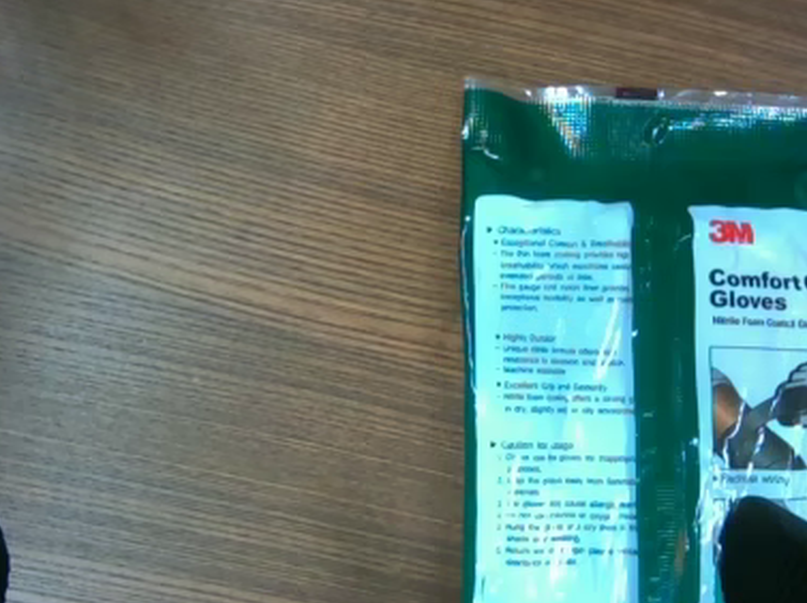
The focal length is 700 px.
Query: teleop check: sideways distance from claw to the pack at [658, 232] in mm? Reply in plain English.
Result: About 98 millimetres right, I think.
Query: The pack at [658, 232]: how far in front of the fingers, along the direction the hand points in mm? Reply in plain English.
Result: The pack at [658, 232]: 148 millimetres.
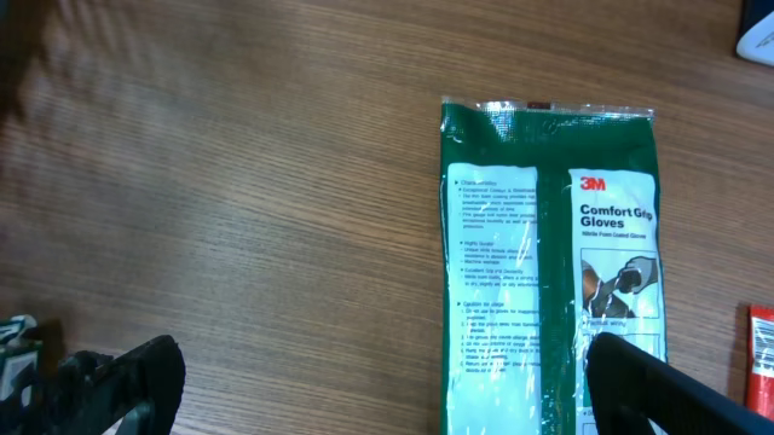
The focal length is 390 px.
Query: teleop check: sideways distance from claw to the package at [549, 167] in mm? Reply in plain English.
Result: About 97 millimetres right, I think.
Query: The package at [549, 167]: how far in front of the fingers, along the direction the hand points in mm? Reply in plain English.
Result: The package at [549, 167]: 154 millimetres.
